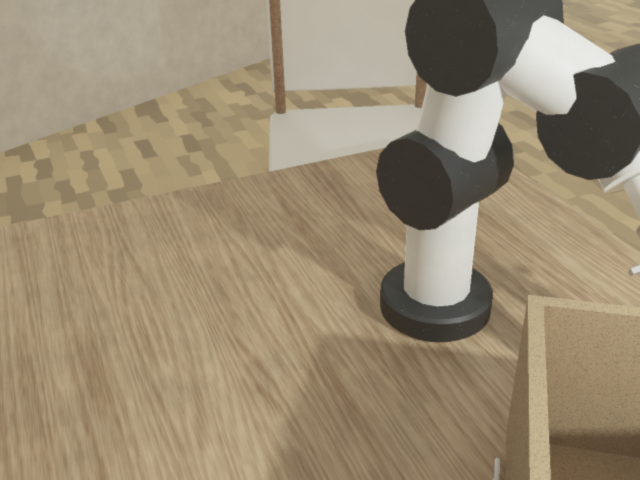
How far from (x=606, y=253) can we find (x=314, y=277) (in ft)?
1.340

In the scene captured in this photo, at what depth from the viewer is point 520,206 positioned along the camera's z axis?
1.116 m

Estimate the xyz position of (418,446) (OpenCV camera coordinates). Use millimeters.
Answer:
(98, 205, 714)

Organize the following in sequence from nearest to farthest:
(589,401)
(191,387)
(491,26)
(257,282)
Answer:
1. (491,26)
2. (589,401)
3. (191,387)
4. (257,282)

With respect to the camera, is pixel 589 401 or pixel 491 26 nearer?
pixel 491 26

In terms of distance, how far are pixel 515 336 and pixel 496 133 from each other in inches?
9.64

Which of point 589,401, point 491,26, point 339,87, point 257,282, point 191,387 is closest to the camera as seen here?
point 491,26

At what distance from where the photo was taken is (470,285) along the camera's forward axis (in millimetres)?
883

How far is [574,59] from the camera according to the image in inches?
26.00

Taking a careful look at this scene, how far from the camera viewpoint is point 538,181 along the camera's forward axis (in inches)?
100.65

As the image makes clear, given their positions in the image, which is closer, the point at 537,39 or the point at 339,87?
the point at 537,39

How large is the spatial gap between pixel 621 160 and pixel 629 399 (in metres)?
0.219

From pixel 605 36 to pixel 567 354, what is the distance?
12.542 ft

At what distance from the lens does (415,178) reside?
0.758 m

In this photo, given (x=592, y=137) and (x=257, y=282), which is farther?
(x=257, y=282)

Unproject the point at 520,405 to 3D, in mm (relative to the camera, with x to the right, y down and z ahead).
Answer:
(167, 138, 597)

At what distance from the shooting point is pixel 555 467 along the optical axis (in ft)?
2.244

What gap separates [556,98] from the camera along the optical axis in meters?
0.674

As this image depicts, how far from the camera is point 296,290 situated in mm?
943

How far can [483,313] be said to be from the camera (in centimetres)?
84.5

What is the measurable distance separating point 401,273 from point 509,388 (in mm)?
203

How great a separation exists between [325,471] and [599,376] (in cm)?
27.0

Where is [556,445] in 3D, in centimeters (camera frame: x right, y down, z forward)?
(23.3, 20.2, 70.7)
